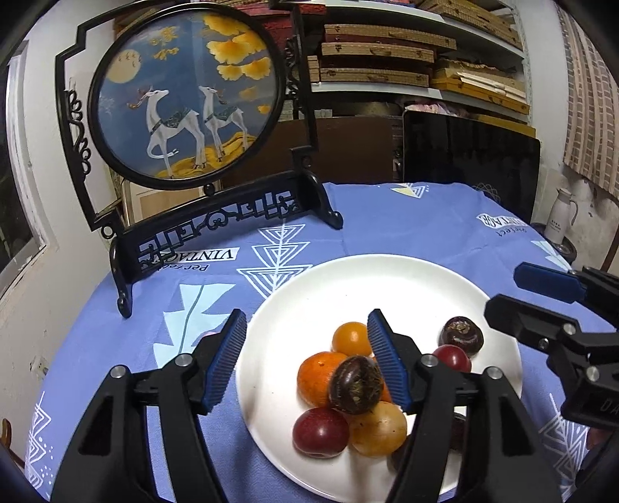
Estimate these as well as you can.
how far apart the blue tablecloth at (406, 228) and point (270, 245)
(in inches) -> 9.1 inches.
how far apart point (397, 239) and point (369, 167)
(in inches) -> 31.3 inches.
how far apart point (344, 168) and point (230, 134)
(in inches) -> 32.4 inches.
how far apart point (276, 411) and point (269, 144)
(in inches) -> 42.2 inches.
